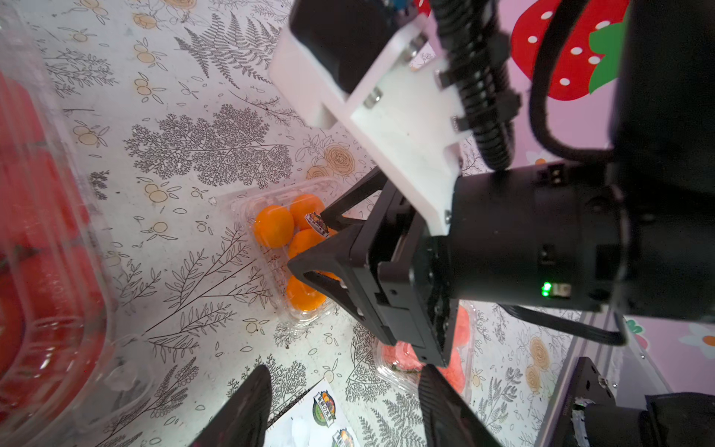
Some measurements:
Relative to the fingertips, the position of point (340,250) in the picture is higher.
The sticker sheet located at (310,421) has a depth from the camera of 179 millimeters.
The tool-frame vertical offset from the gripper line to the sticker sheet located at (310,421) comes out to 107 millimeters down.
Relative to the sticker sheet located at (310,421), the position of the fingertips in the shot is higher.
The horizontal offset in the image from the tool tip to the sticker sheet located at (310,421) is 28 millimeters left.
